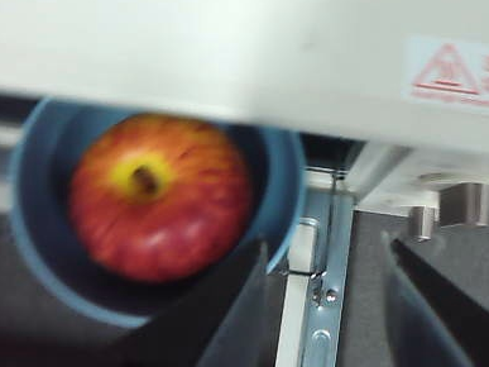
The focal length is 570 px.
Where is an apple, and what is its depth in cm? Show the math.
Location: (161, 189)
Endpoints: (71, 186), (249, 212)
Apparent size = √((249 − 71)² + (212 − 186)²) = 180 px
True size ≈ 7.2 cm
Depth = focal length × true size / apparent size = 570 × 7.2 / 180 = 22.8 cm
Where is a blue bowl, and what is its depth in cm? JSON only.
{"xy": [60, 128], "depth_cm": 23.8}
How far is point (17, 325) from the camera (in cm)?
34.1
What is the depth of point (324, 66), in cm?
18.0
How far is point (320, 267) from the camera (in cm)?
33.9
